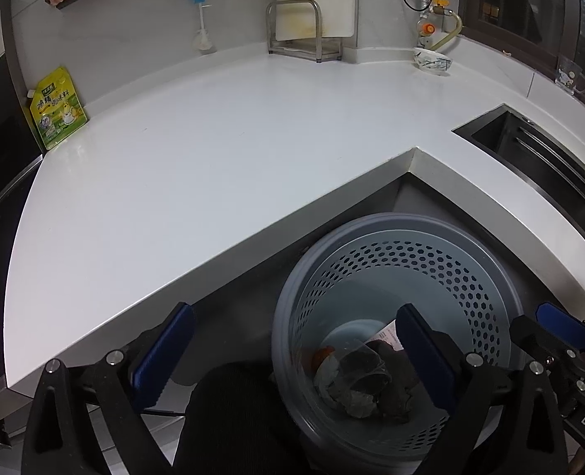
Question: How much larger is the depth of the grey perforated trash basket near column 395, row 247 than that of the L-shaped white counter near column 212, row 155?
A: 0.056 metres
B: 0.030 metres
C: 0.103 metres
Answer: A

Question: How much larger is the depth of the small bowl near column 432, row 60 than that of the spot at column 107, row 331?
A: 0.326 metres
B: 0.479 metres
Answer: A

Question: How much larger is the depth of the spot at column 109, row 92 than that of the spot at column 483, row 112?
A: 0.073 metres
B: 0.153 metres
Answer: A

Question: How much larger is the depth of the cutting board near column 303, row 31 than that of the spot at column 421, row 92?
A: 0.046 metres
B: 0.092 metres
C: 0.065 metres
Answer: B

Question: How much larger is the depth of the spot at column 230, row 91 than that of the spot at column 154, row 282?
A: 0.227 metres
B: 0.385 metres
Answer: A

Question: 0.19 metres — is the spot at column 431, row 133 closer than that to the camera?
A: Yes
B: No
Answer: B

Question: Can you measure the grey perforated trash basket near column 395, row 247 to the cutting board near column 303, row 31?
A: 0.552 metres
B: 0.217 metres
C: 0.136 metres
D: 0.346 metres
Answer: A

